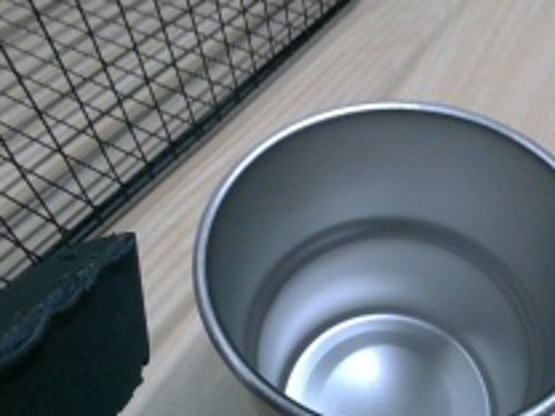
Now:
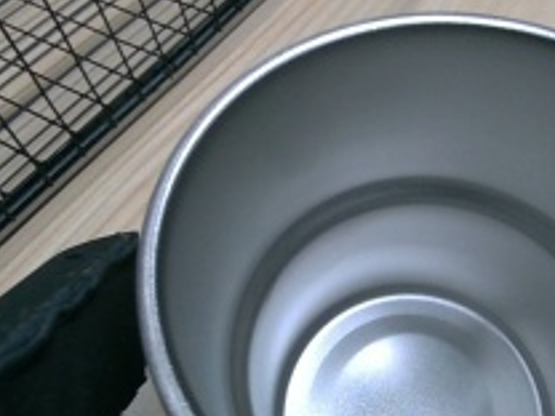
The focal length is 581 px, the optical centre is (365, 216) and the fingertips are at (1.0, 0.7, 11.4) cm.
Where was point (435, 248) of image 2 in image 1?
[401, 273]
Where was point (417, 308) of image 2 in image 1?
[388, 325]
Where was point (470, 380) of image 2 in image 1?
[432, 378]
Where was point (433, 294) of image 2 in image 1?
[400, 313]
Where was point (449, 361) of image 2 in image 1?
[415, 365]
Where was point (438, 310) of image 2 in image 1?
[405, 326]
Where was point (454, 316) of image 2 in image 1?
[417, 330]
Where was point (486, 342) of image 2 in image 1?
[443, 348]
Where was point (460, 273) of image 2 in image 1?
[419, 294]
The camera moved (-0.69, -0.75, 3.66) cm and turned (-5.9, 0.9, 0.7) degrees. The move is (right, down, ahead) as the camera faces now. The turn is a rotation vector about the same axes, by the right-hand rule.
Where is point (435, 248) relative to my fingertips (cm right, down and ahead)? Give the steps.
In image 1: (401, 273)
Lens distortion: small
Corrected for the turn = (401, 273) rotated by (5.9, -0.9, -0.7) degrees = (392, 213)
Disparity in x = 392 - 435 = -43 px
Pixels from centre = 392 - 365 = 27 px
Depth = (focal length * move right - pixels from centre * move ahead) / disparity = (581 * (-0.69) - 27 * 3.66) / (-43) = (-400.89 - 98.82) / (-43) = -499.71 / (-43) = 11.6 cm
Right of the camera = (x - centre x) * depth / focal length = (435 - 365) * 11.6 / 581 = 1.4 cm
Down from the camera = (y - centre y) * depth / focal length = (248 - 216) * 11.6 / 581 = 0.6 cm
Offset = (right, down, depth) - fingertips = (1.4, 0.6, 11.6) - (1.0, 0.7, 11.4) = (0.4, -0.1, 0.2) cm
If I closed now, would that point be between the fingertips? yes
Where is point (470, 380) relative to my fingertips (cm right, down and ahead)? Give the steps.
In image 1: (432, 378)
Lens distortion: small
Corrected for the turn = (432, 378) rotated by (5.9, -0.9, -0.7) degrees = (423, 314)
Disparity in y = 314 - 380 = -66 px
Pixels from centre = 314 - 216 = 98 px
Depth = (focal length * move down - pixels from centre * move ahead) / disparity = (581 * (-0.75) - 98 * 3.66) / (-66) = (-435.75 - 358.68) / (-66) = -794.43 / (-66) = 12.0 cm
Right of the camera = (x - centre x) * depth / focal length = (470 - 365) * 12.0 / 581 = 2.2 cm
Down from the camera = (y - centre y) * depth / focal length = (380 - 216) * 12.0 / 581 = 3.4 cm
Offset = (right, down, depth) - fingertips = (2.2, 3.4, 12.0) - (1.0, 0.7, 11.4) = (1.2, 2.7, 0.6) cm
If I closed now, would that point be between the fingertips? no
